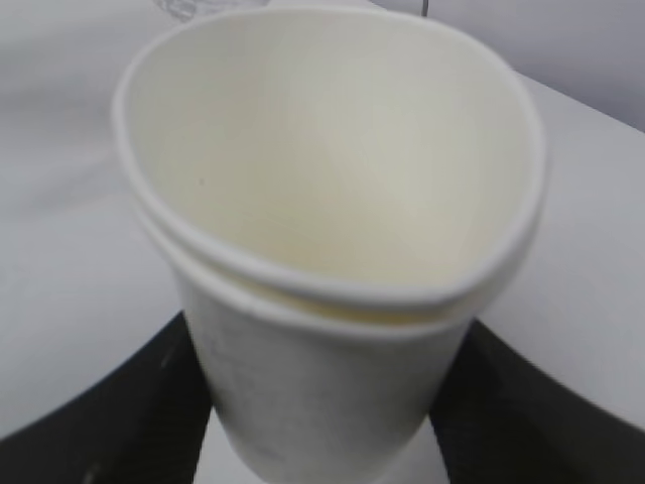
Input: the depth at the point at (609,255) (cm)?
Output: 23.7
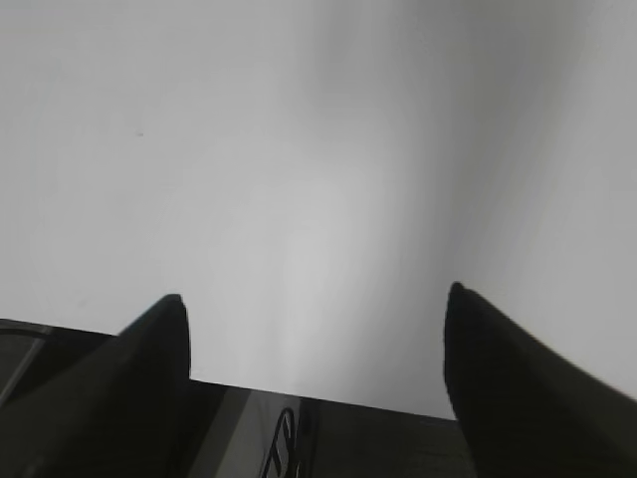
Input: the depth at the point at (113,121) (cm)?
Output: 29.3
